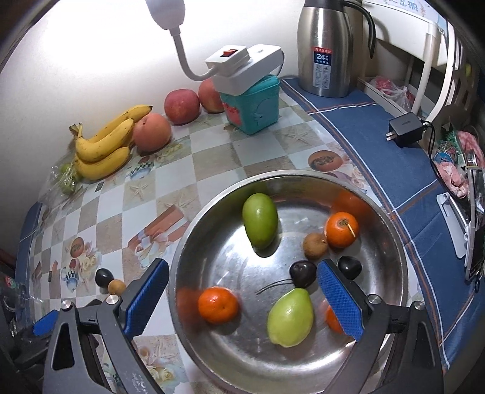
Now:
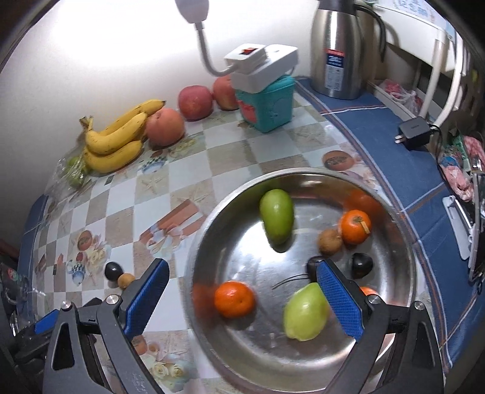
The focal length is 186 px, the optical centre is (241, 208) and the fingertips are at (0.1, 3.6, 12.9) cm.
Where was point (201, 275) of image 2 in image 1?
[185, 281]
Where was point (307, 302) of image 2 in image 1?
[290, 308]
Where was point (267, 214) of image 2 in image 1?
[249, 219]
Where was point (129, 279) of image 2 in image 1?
[118, 285]
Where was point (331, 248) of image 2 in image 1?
[316, 252]
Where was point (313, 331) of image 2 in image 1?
[297, 337]
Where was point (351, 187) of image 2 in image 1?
[337, 188]
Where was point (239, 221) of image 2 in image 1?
[223, 226]
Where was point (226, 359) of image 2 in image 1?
[212, 364]
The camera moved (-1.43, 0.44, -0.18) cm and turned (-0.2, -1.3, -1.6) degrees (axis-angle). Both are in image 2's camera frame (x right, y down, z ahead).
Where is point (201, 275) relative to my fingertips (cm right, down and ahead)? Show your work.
Match in image 1: (185, 281)
Lens distortion: too large to triangulate
Depth by eye: about 17.0 cm
Right of the camera: about -3.9 cm
Down from the camera: about 6.5 cm
From the fingertips = (right, down, depth) - fingertips = (-3.9, 6.5, 17.0) - (0.1, 3.6, 12.9) = (-4.0, 2.9, 4.1) cm
Would the fingertips close on that exact spot? no
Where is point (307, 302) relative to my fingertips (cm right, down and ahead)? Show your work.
Match in image 1: (290, 308)
Lens distortion: too large to triangulate
Depth by eye: about 13.3 cm
Right of the camera: about 5.5 cm
Down from the camera: about 7.7 cm
From the fingertips = (right, down, depth) - fingertips = (5.5, 7.7, 13.3) - (0.1, 3.6, 12.9) = (5.4, 4.1, 0.4) cm
Would the fingertips close on that exact spot? no
